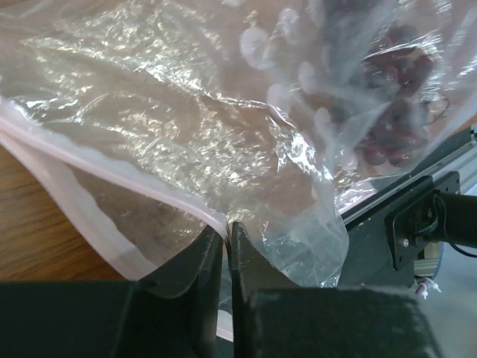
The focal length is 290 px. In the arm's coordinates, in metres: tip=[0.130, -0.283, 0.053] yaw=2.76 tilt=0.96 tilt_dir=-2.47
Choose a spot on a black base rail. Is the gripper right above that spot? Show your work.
Black base rail: at (417, 216)
Spot straight below the gripper: (197, 219)
Gap right in the image ~ 0.303 m
Gap up in the image ~ -0.027 m
Image right, in the arm's axes = (cos(yaw), sin(yaw)) = (cos(2.76), sin(2.76)) = (-0.928, 0.372)
Image up, in the arm's axes = (-sin(yaw), cos(yaw)) = (-0.372, -0.928)
Move = gap right * image right + gap up * image up = 0.303 * (-0.928, 0.372) + (-0.027) * (-0.372, -0.928) = (-0.271, 0.138) m
Goal = tip + move = (0.130, -0.283) + (-0.271, 0.138) = (-0.141, -0.145) m
Distance to move = sqrt((-0.271)**2 + 0.138**2) = 0.304 m
Lined up (within 0.02 m)? 0.304 >= 0.02, so no
